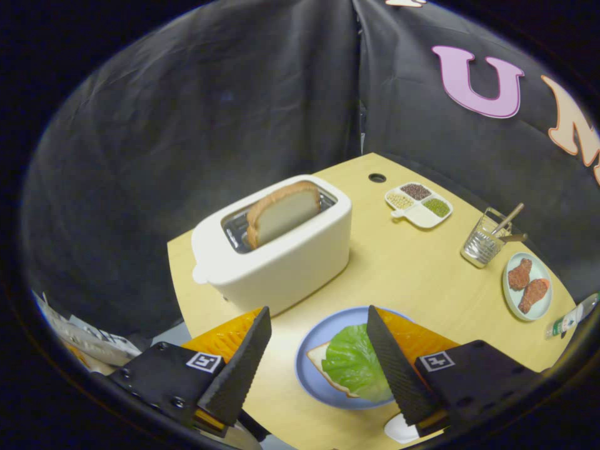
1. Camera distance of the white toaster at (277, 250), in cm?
22.6 cm
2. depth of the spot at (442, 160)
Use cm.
53.3 cm
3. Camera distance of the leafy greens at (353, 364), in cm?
19.9 cm
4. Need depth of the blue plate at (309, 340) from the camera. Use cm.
25.3 cm
